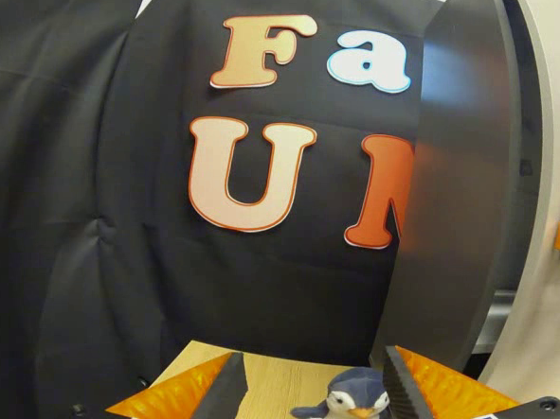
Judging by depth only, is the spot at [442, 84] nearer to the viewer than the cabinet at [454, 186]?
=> no
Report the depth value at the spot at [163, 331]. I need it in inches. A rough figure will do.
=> about 33 in
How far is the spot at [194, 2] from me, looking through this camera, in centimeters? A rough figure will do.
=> about 75 cm
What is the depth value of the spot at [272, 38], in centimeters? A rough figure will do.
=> about 75 cm
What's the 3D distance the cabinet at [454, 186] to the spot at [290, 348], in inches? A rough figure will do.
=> about 25 in
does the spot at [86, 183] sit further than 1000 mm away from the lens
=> no
